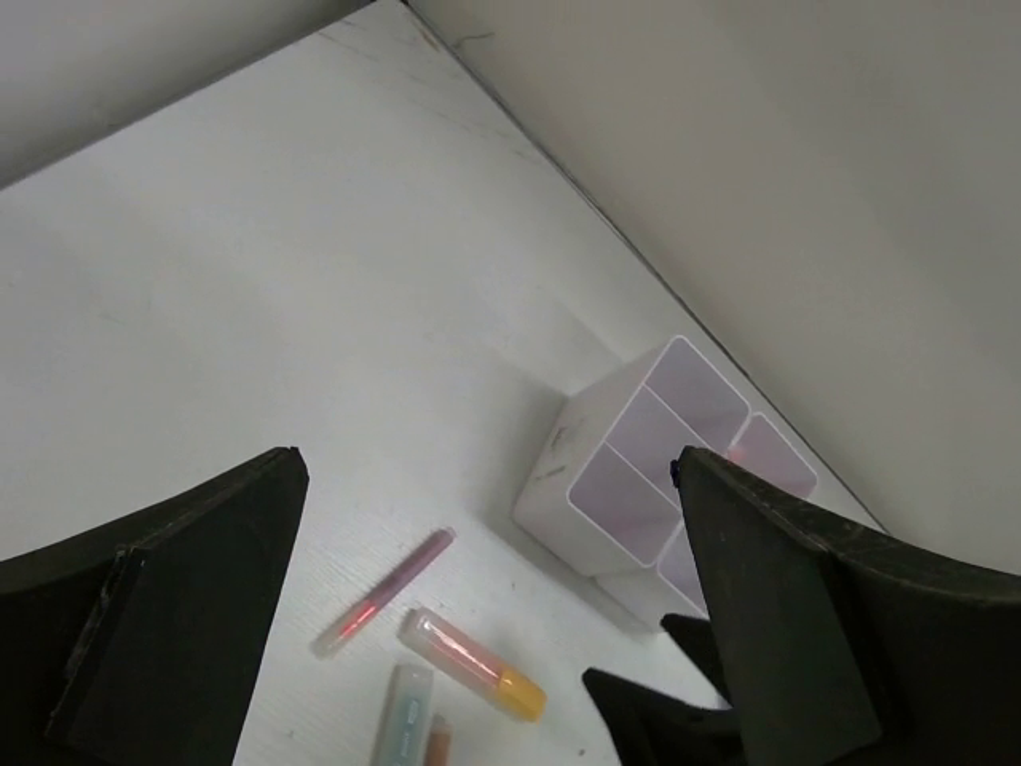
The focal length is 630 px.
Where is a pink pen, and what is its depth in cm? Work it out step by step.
Pixel: (359, 615)
Endpoints: (316, 654), (451, 529)
Size in the image = √((451 − 316)² + (654 − 529)²) = 184 px
Real size ≈ 12.0 cm
Distance from the camera = focal length × real size ÷ size in the image = 630 × 12.0 ÷ 184 = 41.1 cm
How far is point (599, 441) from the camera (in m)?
0.455
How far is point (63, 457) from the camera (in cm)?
33.5
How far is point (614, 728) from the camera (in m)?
0.337
